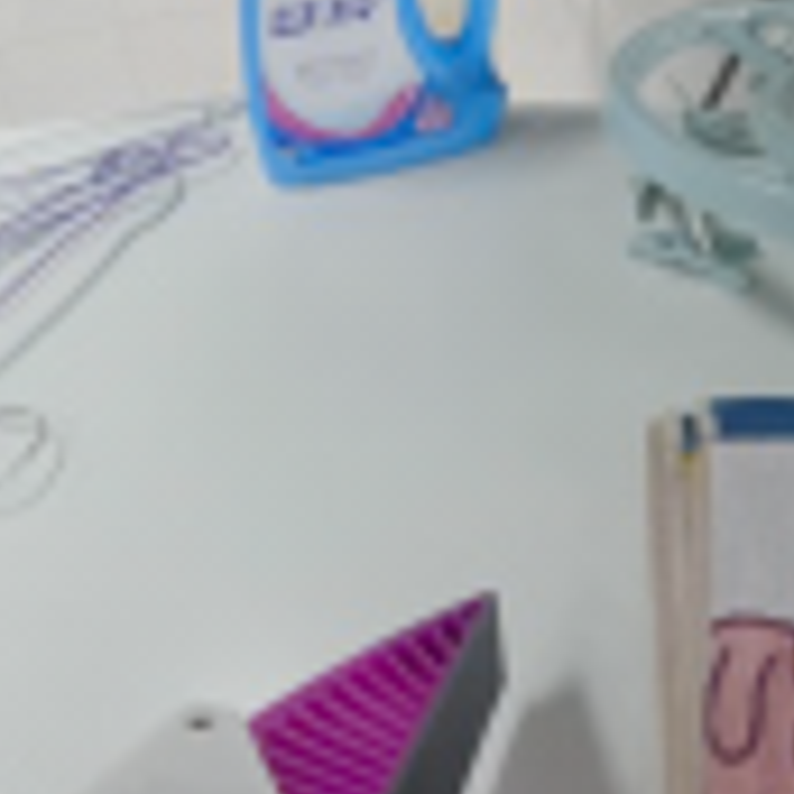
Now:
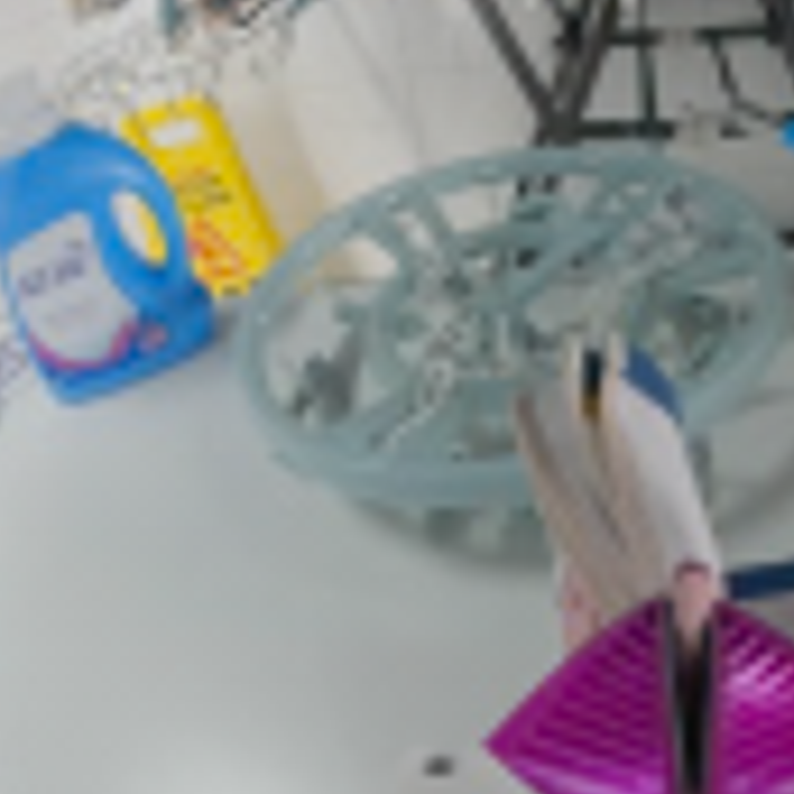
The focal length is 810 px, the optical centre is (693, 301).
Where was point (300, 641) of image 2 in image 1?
[718, 449]
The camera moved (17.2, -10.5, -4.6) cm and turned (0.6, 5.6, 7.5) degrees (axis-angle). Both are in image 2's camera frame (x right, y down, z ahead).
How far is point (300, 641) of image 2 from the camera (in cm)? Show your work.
In image 1: (718, 449)
Lens distortion: too large to triangulate
Estimated depth ≈ 32.1 cm
